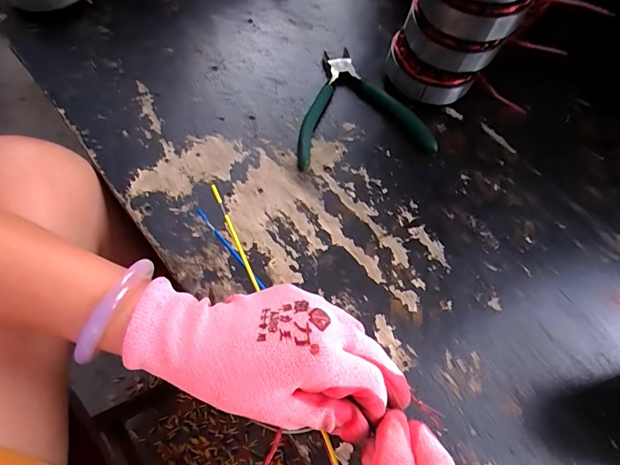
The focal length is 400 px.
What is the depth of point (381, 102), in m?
0.40
